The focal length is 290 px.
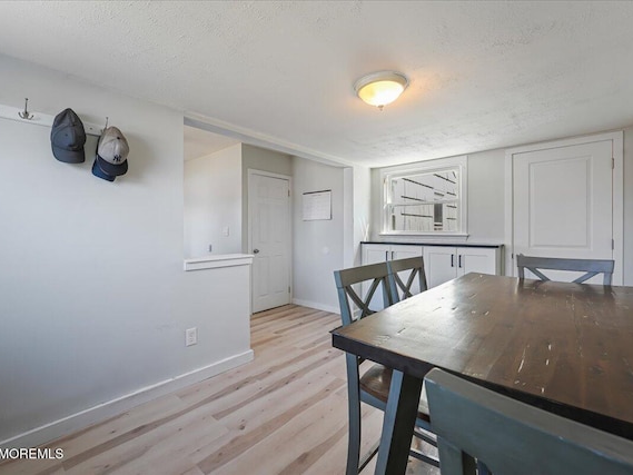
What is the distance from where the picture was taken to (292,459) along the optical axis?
1.51 m

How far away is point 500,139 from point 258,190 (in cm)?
295

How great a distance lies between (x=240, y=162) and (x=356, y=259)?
2050 millimetres

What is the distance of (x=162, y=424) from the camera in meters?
1.77

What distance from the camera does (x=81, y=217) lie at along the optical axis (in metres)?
1.73

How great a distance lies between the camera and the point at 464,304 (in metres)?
1.39

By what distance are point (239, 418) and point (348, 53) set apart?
87.5 inches

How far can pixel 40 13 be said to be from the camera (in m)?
1.21

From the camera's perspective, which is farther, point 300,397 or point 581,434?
point 300,397

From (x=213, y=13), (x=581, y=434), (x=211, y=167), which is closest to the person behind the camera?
(x=581, y=434)

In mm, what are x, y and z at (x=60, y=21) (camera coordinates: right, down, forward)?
(-1133, -953, 1252)

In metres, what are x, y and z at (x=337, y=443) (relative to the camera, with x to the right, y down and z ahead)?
(0.11, 1.15, 1.64)

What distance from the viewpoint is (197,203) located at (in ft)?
15.1

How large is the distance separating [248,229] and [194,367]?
2095 millimetres

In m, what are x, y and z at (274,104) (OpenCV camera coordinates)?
(-0.31, -0.97, 2.11)

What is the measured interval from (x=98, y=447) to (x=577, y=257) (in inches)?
159

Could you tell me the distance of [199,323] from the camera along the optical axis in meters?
2.30

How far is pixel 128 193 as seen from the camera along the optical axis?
6.29ft

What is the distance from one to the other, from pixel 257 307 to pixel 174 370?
202 cm

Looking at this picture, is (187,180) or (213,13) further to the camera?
(187,180)

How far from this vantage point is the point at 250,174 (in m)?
4.06

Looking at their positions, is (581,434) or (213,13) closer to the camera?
(581,434)

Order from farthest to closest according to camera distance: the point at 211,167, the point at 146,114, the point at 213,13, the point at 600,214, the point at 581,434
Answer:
the point at 211,167 → the point at 600,214 → the point at 146,114 → the point at 213,13 → the point at 581,434
